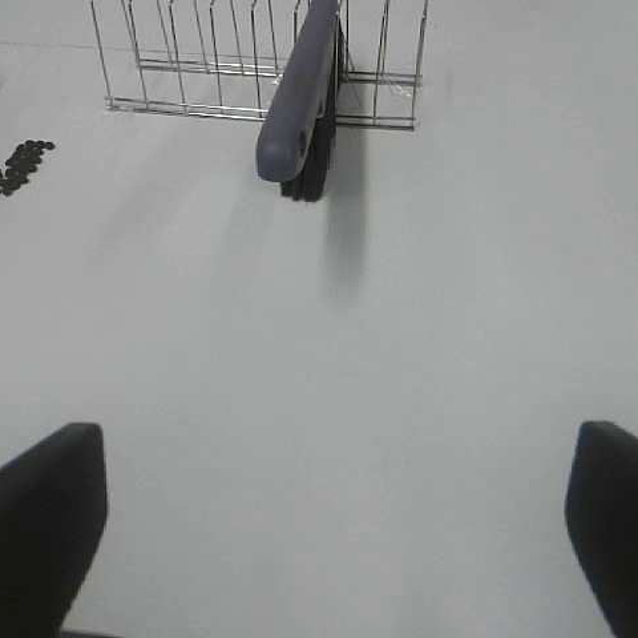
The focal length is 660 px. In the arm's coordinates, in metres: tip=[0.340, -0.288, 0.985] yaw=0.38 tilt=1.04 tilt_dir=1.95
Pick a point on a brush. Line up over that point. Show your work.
Brush: pixel (299, 112)
Where the gripper would land: below the image
Offset right in the image ≈ -0.017 m
Offset up in the image ≈ 0.304 m
Image right, in the arm's axes = (cos(yaw), sin(yaw)) = (cos(0.38), sin(0.38)) = (0.929, 0.371)
Image up, in the arm's axes = (-sin(yaw), cos(yaw)) = (-0.371, 0.929)
Move = offset right * image right + offset up * image up = -0.017 * (0.929, 0.371) + 0.304 * (-0.371, 0.929) = (-0.129, 0.276) m
New position = tip + move = (0.340, -0.288) + (-0.129, 0.276) = (0.211, -0.012) m
Length of the move = sqrt((-0.129)^2 + 0.276^2) = 0.305 m
Lined up before the move (within 0.02 m)? 0.305 >= 0.02, so no
